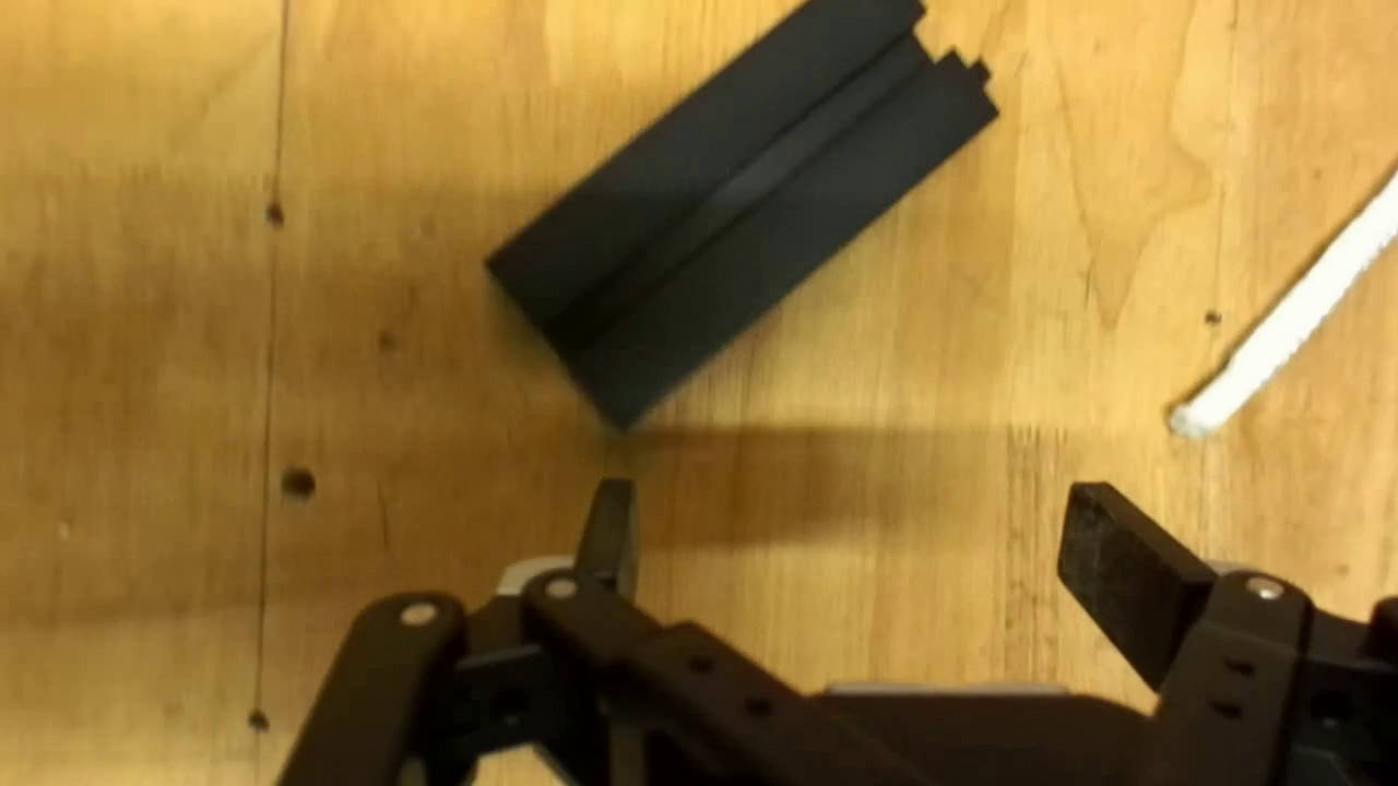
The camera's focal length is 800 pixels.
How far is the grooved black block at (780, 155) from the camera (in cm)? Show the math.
Real size ≈ 14.7 cm
Endpoints: (554, 346), (916, 42)
Size in the image = √((916 − 554)² + (346 − 42)²) = 473 px
Distance = focal length × real size / size in the image = 800 × 14.7 / 473 = 24.9 cm
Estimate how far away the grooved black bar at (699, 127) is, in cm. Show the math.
Real size ≈ 2.5 cm
Endpoints: (680, 104), (733, 170)
Size in the image = √((733 − 680)² + (170 − 104)²) = 85 px
Distance = focal length × real size / size in the image = 800 × 2.5 / 85 = 23.5 cm
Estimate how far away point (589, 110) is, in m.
0.247
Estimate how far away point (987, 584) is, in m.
0.269
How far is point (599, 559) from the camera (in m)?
0.126
